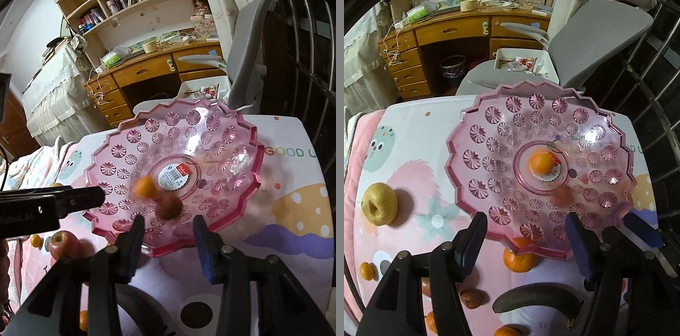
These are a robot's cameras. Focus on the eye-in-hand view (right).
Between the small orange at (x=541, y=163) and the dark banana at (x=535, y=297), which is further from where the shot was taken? Of the dark banana at (x=535, y=297) and the small orange at (x=541, y=163), the one sitting further away is the small orange.
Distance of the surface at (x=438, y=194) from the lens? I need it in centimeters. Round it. The surface at (x=438, y=194) sits 23 centimeters from the camera.
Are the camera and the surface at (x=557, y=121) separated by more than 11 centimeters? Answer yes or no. Yes.
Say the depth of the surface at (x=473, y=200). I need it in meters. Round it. The depth of the surface at (x=473, y=200) is 0.17 meters.
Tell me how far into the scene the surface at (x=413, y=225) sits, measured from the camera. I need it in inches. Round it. In camera coordinates, the surface at (x=413, y=225) has a depth of 8 inches.
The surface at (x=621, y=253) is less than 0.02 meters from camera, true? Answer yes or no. No.
